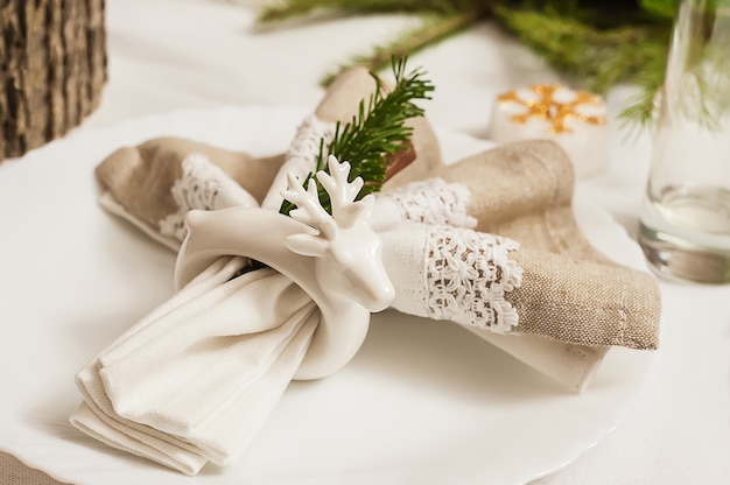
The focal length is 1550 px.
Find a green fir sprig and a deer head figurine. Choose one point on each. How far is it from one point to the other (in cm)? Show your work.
Green fir sprig: at (374, 132), depth ≈ 46.7 cm
Deer head figurine: at (306, 259), depth ≈ 42.7 cm
Gap in the image plane ≈ 4.3 cm
Depth gap = 46.7 - 42.7 = 4.0 cm
Straight-line distance = √(gap in the image plane² + depth gap²) = √(4.3² + 4.0²) = 5.9 cm
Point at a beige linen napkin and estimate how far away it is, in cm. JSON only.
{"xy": [498, 205], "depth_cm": 49.4}
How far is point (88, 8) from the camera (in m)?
0.59
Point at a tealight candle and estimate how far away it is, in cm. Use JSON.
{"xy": [556, 122], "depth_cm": 59.3}
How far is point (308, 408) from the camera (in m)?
0.44
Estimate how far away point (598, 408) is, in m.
0.44
